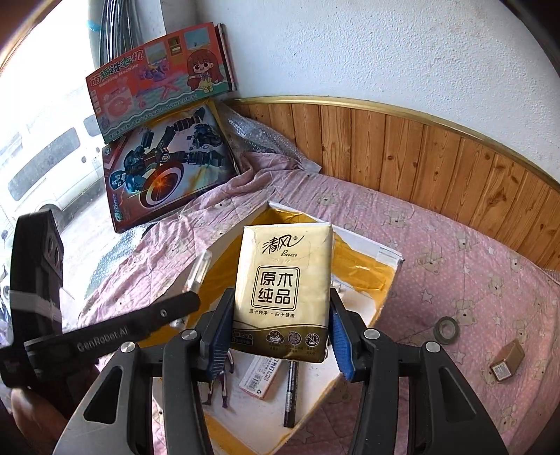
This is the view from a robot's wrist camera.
Operator: Which sits closer to the camera, the point at 270,402 or the point at 145,224, in this frame?
Robot: the point at 270,402
Operator: If you measured from the camera, would the point at 333,407 or the point at 400,72 be closer?
Robot: the point at 333,407
Operator: depth of the point at 217,246
In mm, please.
Robot: 297 millimeters
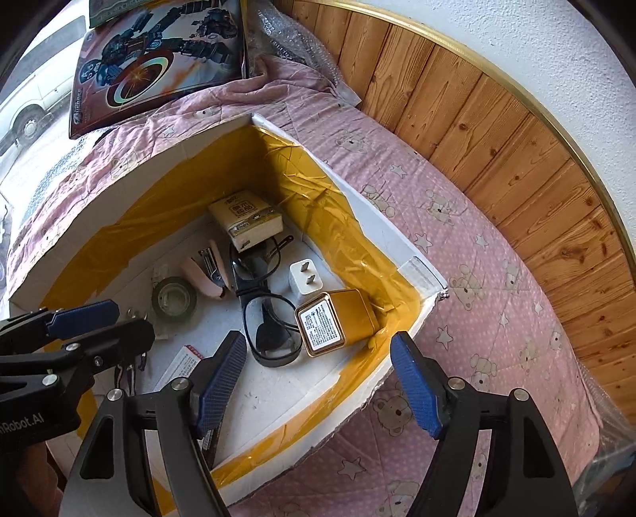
Operator: Which sits closer to the camera, the point at 340,313 or the point at 425,113, in this frame?
Robot: the point at 340,313
Operator: If you measured from the camera, would the point at 309,452 or the point at 284,413 be closer?
Robot: the point at 309,452
Operator: depth of the point at 224,391
In mm, please.
Robot: 83 millimeters
